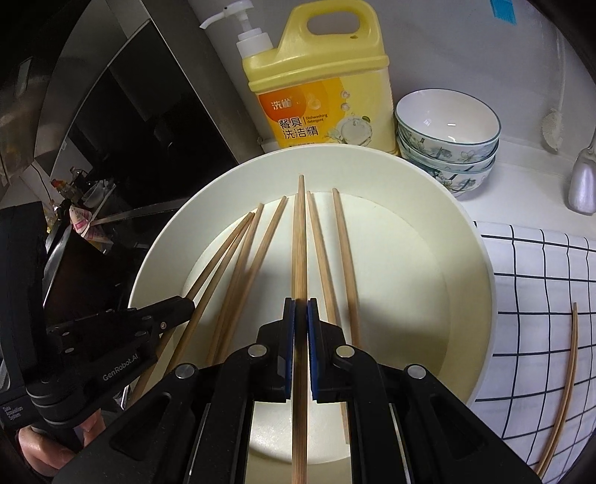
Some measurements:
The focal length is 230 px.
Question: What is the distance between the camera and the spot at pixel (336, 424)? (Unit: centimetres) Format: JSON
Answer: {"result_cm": 12.7}

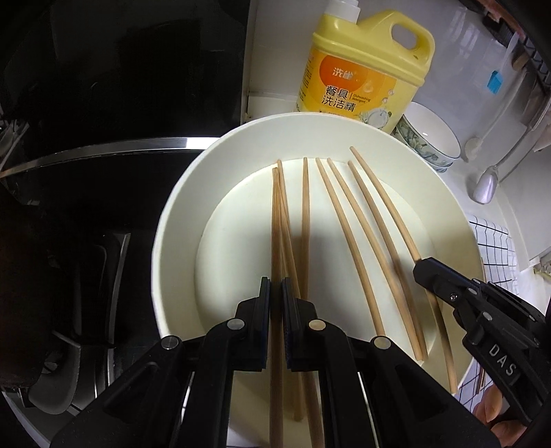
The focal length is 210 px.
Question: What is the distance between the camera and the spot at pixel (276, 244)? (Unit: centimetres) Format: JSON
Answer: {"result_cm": 17.7}

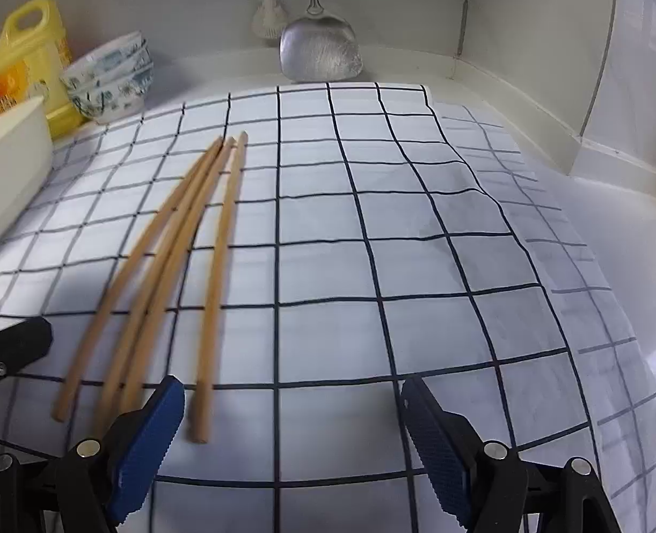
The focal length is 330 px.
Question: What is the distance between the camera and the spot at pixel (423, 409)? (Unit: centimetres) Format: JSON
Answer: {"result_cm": 9.2}

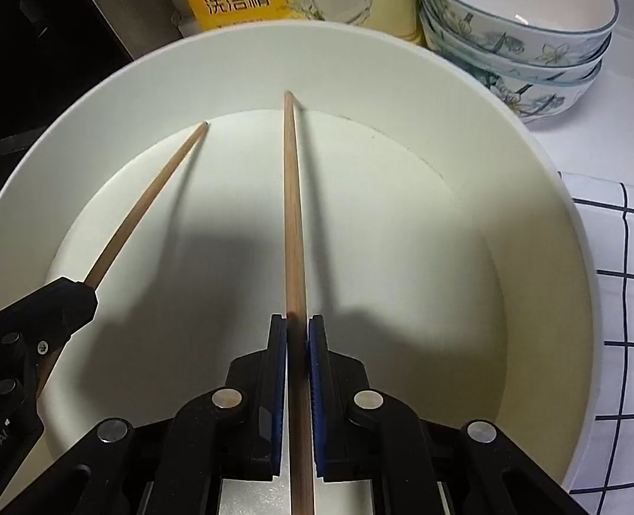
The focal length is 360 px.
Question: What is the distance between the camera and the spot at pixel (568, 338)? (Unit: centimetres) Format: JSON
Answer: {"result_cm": 9.0}

